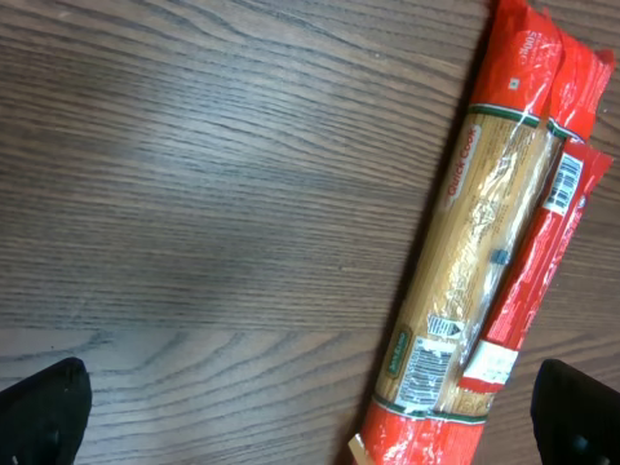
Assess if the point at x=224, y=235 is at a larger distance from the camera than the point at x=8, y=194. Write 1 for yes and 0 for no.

1

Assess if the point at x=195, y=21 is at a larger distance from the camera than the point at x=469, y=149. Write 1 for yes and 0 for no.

0

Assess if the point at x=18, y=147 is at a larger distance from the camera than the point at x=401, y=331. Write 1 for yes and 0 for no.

0

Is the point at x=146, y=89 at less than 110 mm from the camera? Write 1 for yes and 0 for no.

0

